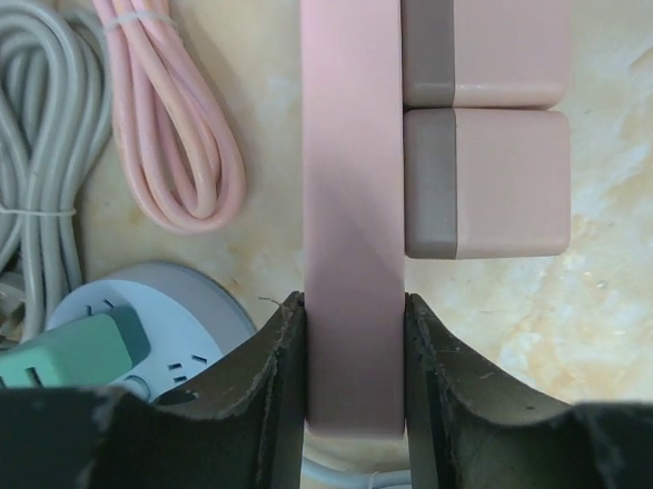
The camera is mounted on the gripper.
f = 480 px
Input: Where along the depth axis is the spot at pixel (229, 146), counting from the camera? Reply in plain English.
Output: From the viewpoint of this photo, the spot at pixel (229, 146) is 20.4cm away.
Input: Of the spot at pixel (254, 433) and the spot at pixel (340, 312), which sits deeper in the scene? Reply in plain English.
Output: Comparing the spot at pixel (340, 312) and the spot at pixel (254, 433), the more distant object is the spot at pixel (340, 312).
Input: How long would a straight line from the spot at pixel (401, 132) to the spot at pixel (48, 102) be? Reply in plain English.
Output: Straight-line distance, the spot at pixel (401, 132) to the spot at pixel (48, 102): 16.7cm.
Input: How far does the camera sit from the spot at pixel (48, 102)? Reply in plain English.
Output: The distance between the lens and the spot at pixel (48, 102) is 21.1cm.
